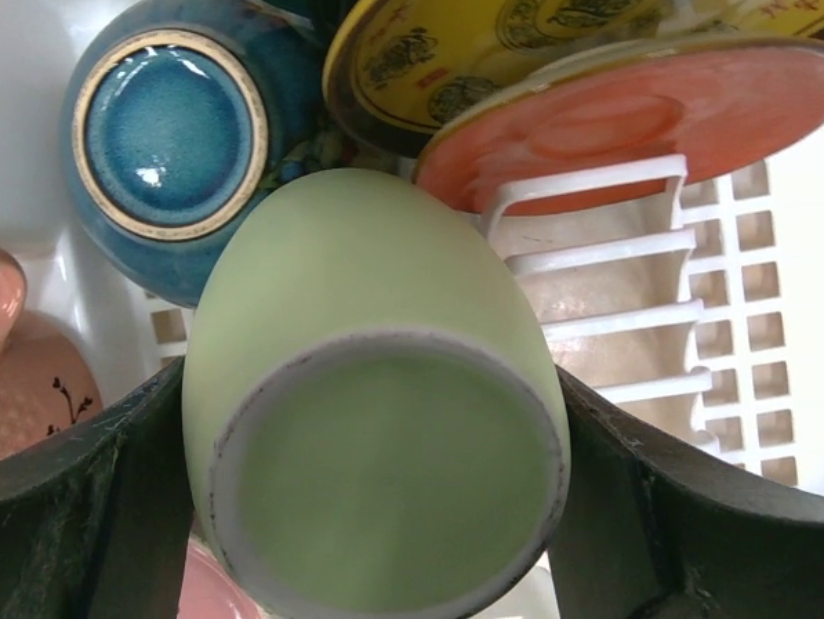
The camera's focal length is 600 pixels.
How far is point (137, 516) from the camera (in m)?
0.094
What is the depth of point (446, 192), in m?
0.180
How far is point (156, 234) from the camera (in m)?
0.178
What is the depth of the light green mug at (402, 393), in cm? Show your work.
Actual size ~ 6.1 cm
Opposite edges: (184, 393), (559, 393)
Size in the image = 559 - 184 = 375 px
Distance from the camera = focal length * actual size / size in the image = 600 * 6.1 / 375 = 9.8 cm
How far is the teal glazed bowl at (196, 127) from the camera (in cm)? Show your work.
Actual size ~ 9.2 cm
Opposite edges: (84, 229), (295, 29)
Size in the image = sqrt((295 - 84)**2 + (229 - 29)**2) = 291 px
Distance from the camera = focal length * actual size / size in the image = 600 * 9.2 / 291 = 19.0 cm
